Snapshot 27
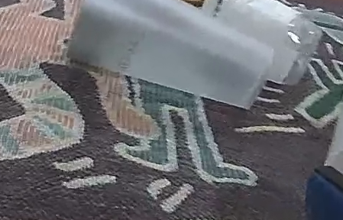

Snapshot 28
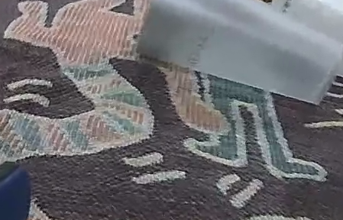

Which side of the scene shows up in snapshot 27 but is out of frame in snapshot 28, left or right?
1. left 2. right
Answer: 2.
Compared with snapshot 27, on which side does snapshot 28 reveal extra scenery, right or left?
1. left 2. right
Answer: 1.
